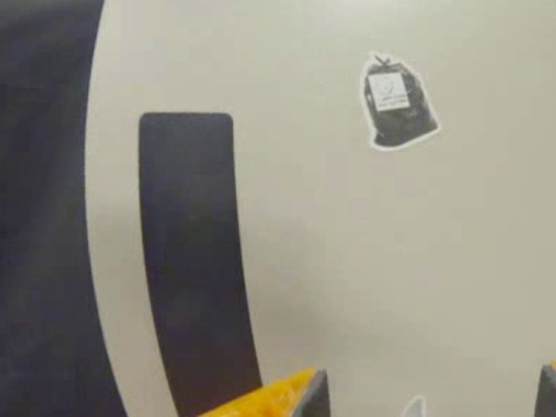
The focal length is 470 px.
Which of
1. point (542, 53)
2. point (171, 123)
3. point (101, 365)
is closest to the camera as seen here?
point (171, 123)

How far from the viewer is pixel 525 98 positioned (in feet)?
0.783

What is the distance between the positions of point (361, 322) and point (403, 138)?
0.098 m

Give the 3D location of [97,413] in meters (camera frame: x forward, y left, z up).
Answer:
(0.879, 0.439, -0.496)

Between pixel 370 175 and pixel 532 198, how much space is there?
0.359ft

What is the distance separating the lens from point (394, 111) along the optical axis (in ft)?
0.680

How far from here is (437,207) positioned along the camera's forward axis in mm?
211

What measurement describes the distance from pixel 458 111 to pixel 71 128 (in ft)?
3.557

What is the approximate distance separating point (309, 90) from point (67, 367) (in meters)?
0.995

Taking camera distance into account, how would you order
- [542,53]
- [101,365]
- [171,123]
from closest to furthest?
[171,123], [542,53], [101,365]

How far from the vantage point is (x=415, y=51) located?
215 mm

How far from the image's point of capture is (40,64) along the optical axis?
3.607 ft

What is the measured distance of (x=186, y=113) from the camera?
0.572ft

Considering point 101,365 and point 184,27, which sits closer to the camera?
point 184,27

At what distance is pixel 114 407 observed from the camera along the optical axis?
0.885m

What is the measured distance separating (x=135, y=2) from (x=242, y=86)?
2.49 inches

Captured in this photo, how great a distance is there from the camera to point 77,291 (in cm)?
97.2

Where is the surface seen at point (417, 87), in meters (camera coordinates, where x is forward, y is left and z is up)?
(0.213, -0.067, 0.069)

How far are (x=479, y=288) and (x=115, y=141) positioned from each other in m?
0.188

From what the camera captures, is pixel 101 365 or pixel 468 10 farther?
pixel 101 365

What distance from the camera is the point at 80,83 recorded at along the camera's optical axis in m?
1.115

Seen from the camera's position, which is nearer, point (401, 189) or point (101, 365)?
point (401, 189)

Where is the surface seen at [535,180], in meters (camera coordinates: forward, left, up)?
(0.236, -0.148, 0.019)
